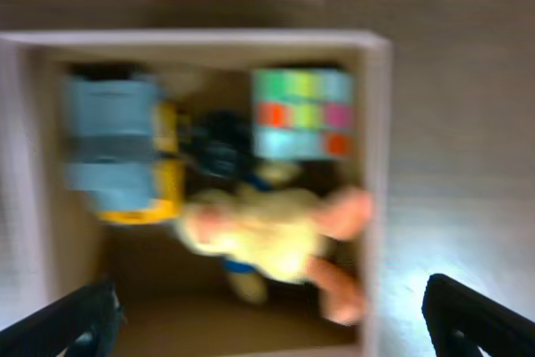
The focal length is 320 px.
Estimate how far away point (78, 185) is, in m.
0.184
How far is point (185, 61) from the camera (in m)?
0.226
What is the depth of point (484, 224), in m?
0.297
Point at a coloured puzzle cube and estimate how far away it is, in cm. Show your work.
Position in the image: (303, 105)
Edge pixels: (302, 69), (304, 159)
Size in pixels = sqrt((304 - 302)**2 + (159 - 69)**2) = 90 px
Actual size ~ 5.8 cm
Depth = focal length * actual size / size in pixels = 320 * 5.8 / 90 = 20.6 cm
